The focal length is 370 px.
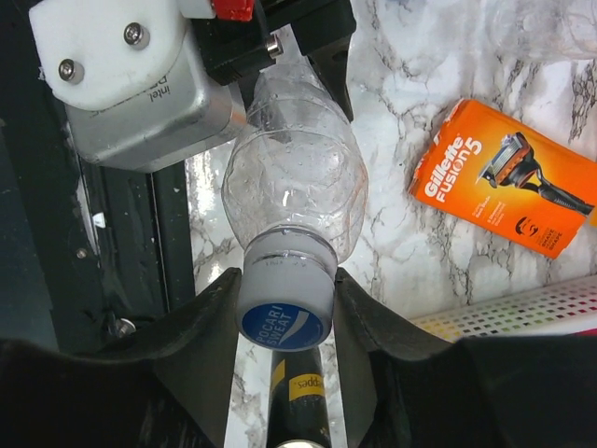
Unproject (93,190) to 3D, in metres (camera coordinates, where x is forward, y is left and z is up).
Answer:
(0.357, 0.204, 0.034)

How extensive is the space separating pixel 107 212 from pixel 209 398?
333 mm

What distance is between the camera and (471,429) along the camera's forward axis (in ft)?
0.101

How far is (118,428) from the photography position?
53mm

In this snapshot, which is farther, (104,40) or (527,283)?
(527,283)

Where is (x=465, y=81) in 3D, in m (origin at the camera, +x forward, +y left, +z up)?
(0.332, -0.150, 0.132)

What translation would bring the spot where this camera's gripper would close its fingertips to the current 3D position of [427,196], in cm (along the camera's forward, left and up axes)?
(19.7, -12.6, 4.8)

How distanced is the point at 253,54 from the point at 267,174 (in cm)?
5.4

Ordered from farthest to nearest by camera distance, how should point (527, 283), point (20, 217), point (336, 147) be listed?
point (527, 283) > point (20, 217) > point (336, 147)

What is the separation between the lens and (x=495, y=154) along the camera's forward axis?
338 millimetres

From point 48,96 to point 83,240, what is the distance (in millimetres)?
140

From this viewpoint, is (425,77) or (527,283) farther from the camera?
(527,283)

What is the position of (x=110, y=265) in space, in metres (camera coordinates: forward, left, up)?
(0.389, 0.203, -0.042)

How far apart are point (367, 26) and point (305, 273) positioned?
280 mm

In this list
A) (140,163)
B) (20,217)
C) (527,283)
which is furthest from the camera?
(527,283)

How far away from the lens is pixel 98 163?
96 millimetres

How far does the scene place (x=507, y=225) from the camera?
362 mm

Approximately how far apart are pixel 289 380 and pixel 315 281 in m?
0.279

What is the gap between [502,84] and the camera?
334mm

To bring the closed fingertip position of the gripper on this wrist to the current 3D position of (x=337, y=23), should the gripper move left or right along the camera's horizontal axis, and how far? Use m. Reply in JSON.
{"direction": "right", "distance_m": 0.019}

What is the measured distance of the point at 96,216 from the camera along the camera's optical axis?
368 mm

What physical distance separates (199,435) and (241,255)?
1.028 ft

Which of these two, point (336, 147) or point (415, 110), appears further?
point (415, 110)

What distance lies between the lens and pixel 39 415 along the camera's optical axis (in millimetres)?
38

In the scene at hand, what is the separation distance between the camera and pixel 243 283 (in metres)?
0.114

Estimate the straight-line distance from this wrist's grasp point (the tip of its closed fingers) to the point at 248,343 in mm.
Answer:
314

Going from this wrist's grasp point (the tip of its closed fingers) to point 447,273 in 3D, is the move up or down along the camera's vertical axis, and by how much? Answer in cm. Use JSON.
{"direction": "down", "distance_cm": 3.3}
